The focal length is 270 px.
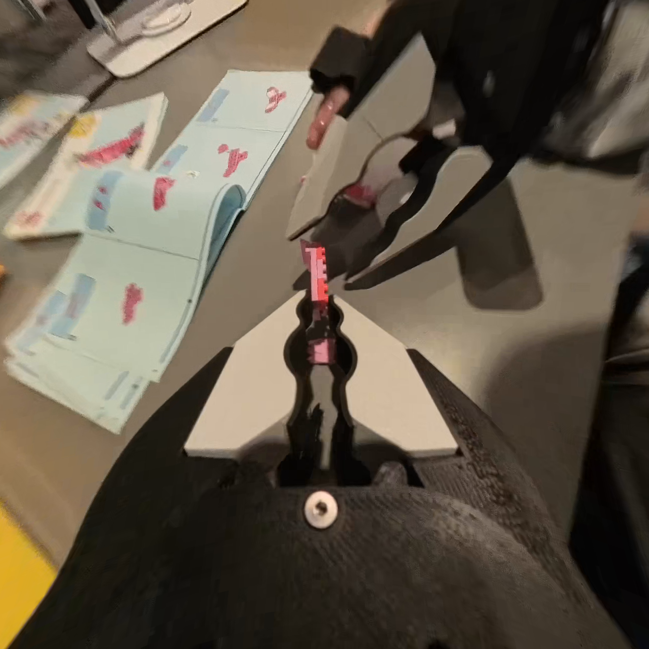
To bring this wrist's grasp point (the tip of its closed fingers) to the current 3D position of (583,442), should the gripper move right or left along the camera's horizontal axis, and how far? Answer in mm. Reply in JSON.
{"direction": "right", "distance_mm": 132}

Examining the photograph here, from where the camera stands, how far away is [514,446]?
143 millimetres

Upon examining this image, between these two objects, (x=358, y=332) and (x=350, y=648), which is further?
(x=358, y=332)

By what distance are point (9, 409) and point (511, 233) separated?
389 mm

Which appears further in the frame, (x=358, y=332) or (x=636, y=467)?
(x=636, y=467)

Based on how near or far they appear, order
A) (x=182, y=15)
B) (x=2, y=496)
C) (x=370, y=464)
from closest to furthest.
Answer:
(x=370, y=464) < (x=2, y=496) < (x=182, y=15)

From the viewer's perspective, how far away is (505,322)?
16.8cm

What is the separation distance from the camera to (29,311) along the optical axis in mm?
237

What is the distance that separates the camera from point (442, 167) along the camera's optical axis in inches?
5.63

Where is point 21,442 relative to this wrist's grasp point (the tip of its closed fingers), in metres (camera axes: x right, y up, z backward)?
(-0.215, -0.099, -0.041)

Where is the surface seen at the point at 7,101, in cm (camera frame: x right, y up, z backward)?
(-46.0, 32.3, -39.5)

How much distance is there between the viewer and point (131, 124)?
1.043 feet

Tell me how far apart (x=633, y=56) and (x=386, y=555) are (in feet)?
0.942

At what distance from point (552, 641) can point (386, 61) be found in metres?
0.168

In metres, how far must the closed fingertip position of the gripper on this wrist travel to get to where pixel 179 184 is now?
0.166

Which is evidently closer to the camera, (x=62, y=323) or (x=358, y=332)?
(x=358, y=332)

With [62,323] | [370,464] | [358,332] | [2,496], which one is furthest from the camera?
[62,323]

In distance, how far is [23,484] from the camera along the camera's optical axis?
18.1 cm

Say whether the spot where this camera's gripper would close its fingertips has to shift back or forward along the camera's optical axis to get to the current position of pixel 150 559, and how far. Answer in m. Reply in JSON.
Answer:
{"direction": "back", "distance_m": 0.108}

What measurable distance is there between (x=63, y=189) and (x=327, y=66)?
12.90 inches

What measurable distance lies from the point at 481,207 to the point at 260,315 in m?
0.182

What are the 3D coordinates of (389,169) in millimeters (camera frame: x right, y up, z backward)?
(55, 132, -231)

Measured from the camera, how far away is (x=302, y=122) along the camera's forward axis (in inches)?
10.76

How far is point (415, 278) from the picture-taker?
19.0cm

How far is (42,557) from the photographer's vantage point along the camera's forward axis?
16.0cm

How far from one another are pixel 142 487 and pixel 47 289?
28.9 cm

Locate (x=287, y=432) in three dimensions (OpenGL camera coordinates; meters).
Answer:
(-0.009, -0.027, -0.069)
